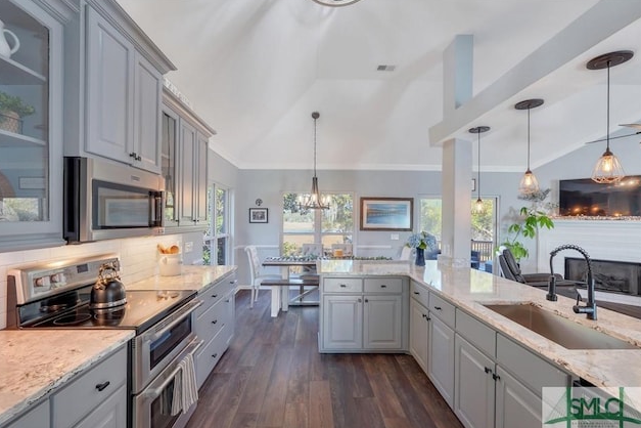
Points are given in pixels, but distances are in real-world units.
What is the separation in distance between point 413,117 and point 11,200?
17.6ft

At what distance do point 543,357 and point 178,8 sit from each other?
3.01 m

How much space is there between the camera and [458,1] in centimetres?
256

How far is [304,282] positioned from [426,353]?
7.71 feet

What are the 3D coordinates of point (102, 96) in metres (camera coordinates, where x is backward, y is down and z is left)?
(-1.55, -0.63, 1.17)

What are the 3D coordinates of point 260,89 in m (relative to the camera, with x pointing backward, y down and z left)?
(-3.75, -1.61, 0.78)

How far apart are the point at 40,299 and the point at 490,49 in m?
4.57

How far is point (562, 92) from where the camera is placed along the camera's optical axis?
2237 mm

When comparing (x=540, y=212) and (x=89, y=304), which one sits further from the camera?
(x=540, y=212)

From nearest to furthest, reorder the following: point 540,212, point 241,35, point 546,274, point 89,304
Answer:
point 89,304, point 241,35, point 546,274, point 540,212

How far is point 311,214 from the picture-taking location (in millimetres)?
6476

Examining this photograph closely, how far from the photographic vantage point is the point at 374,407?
2.35 meters

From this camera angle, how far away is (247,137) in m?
5.16

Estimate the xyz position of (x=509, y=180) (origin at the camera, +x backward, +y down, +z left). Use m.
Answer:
(-6.61, -0.76, -4.31)

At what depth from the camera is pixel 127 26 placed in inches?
67.4

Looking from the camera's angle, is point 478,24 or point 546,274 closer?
point 478,24

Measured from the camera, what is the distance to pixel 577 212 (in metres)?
5.89

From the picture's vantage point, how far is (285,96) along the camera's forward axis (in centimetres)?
443

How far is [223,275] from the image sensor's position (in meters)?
2.94

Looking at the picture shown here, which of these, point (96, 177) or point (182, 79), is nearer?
point (96, 177)

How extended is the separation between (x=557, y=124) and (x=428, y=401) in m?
5.79

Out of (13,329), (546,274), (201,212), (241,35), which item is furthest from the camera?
(546,274)

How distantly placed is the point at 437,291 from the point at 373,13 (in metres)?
2.63
